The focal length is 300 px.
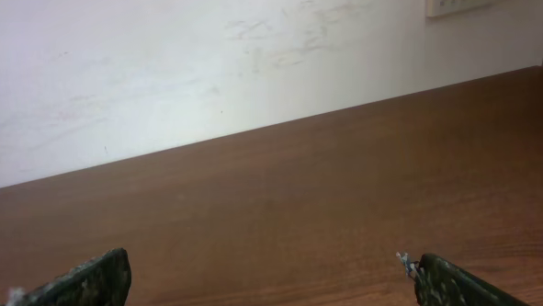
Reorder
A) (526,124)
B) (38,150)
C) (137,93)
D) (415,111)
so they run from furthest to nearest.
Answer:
(38,150)
(137,93)
(415,111)
(526,124)

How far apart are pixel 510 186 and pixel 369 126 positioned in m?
0.236

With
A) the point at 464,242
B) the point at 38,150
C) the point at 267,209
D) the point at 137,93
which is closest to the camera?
the point at 464,242

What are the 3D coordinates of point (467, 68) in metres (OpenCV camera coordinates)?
(0.394, -0.170, 0.590)

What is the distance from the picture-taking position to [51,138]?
24.37 inches

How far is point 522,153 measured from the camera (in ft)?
1.222

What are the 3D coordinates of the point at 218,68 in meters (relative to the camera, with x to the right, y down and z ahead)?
(-0.101, -0.160, 0.570)

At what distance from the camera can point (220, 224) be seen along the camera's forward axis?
1.263 ft

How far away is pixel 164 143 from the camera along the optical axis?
2.086ft

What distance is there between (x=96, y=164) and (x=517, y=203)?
2.391 ft

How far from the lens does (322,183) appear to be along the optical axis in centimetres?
41.2

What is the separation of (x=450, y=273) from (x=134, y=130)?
2.100 ft

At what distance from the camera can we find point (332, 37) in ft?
1.816

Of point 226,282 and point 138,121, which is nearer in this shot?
point 226,282

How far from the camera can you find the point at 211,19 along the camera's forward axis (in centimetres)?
53.1

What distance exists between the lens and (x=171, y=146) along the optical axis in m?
0.639

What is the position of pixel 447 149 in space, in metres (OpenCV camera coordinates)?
(0.249, -0.005, 0.415)

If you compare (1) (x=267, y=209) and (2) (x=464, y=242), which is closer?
(2) (x=464, y=242)

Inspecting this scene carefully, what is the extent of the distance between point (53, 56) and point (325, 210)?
55.7cm

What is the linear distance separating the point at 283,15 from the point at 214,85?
18.2 centimetres

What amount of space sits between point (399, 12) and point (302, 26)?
7.00 inches

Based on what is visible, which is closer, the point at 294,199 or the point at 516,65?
the point at 294,199

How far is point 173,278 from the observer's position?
0.324 meters
